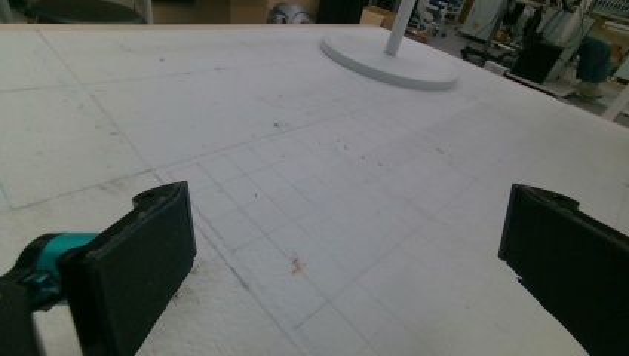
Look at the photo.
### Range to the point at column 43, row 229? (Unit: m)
0.143 m

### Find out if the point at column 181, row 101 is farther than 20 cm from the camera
yes

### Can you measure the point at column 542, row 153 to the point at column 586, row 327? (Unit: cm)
33.9 cm

